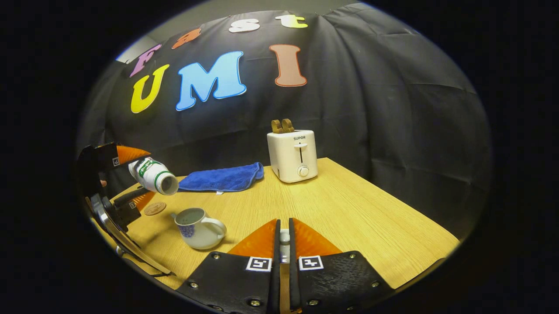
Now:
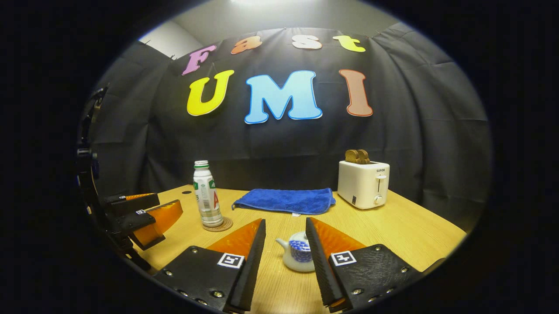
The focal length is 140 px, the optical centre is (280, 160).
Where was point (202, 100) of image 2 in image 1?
[142, 97]
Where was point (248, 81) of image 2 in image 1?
[180, 71]
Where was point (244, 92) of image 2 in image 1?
[176, 82]
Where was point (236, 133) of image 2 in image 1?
[171, 122]
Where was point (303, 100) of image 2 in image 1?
[228, 79]
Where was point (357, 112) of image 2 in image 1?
[286, 83]
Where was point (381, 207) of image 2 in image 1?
[312, 180]
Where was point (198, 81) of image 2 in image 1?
[140, 80]
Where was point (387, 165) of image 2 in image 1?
[310, 132]
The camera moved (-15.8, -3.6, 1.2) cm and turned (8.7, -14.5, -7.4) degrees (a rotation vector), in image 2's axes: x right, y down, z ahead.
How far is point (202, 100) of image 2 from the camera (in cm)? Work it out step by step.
Same point in image 1: (142, 97)
Lens distortion: too large to triangulate
Depth ≈ 64.4 cm
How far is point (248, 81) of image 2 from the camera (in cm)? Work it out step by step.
Same point in image 1: (180, 71)
Lens distortion: too large to triangulate
Depth ≈ 62.7 cm
